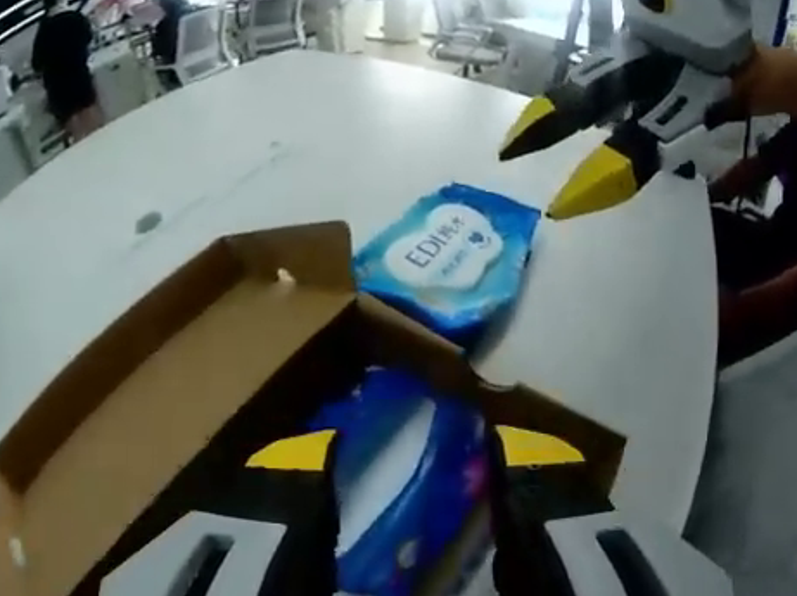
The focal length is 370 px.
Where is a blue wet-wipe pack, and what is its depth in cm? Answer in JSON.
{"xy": [446, 265], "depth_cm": 27.6}
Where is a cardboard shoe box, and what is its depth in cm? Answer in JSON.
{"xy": [216, 368], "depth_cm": 17.2}
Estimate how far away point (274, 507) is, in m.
0.061
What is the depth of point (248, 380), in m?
0.150
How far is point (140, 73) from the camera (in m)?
1.815
